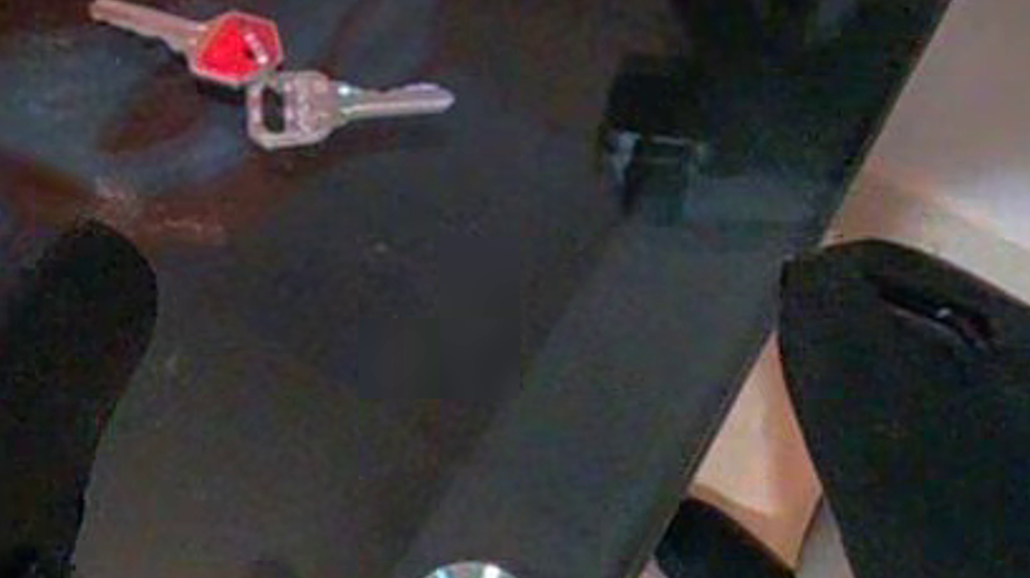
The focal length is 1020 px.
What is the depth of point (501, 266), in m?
0.222
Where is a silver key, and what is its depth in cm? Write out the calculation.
Location: (294, 107)
Edges: (248, 116), (440, 88)
Size in the image = sqrt((440 - 248)^2 + (116 - 88)^2) = 194 px
Real size: about 4.5 cm
Distance from the camera = focal length * real size / size in the image = 1020 * 4.5 / 194 = 23.7 cm
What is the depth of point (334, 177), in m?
0.229
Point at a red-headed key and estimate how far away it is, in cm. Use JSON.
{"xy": [233, 46], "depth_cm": 24.1}
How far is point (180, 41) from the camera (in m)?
0.243
